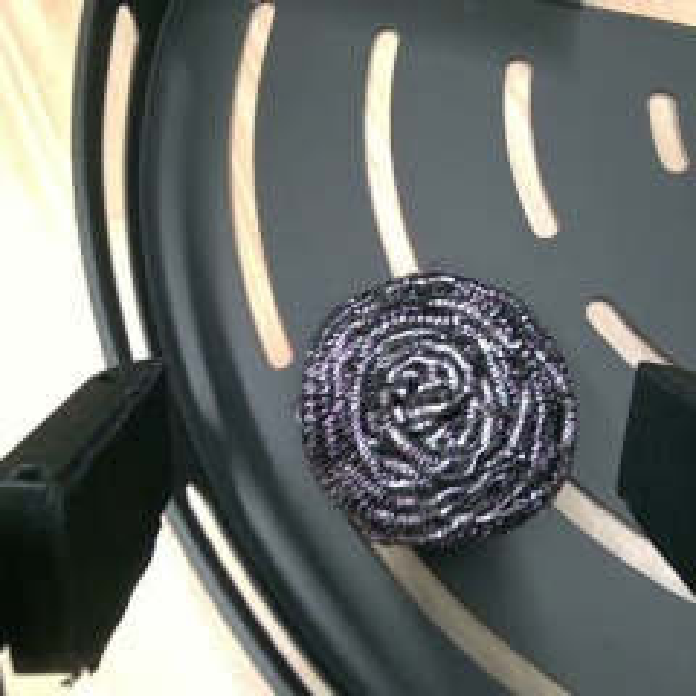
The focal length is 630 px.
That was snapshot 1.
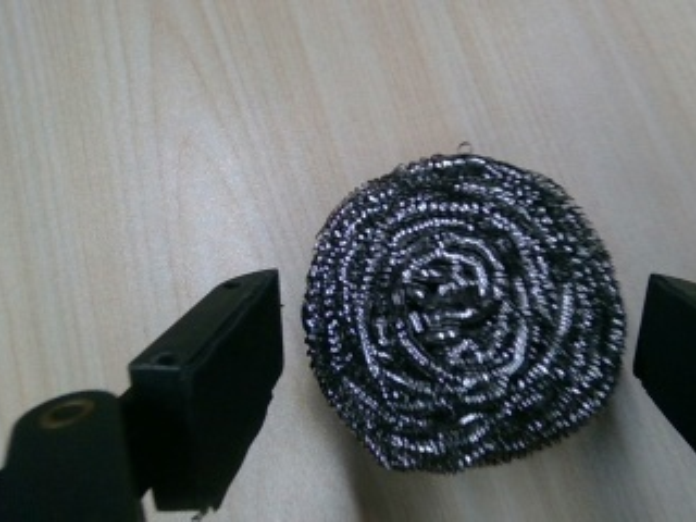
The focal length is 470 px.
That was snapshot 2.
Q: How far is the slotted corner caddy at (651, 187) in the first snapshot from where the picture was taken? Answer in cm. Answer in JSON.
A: {"result_cm": 17}
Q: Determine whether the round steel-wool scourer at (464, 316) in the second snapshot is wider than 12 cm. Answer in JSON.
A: {"result": false}
